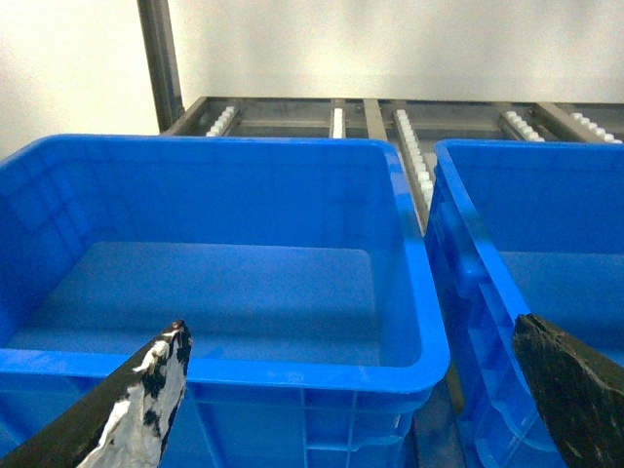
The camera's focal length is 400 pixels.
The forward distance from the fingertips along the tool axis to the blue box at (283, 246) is 0.39 m.
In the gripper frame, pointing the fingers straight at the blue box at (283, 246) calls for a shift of 0.06 m left and 0.21 m down.
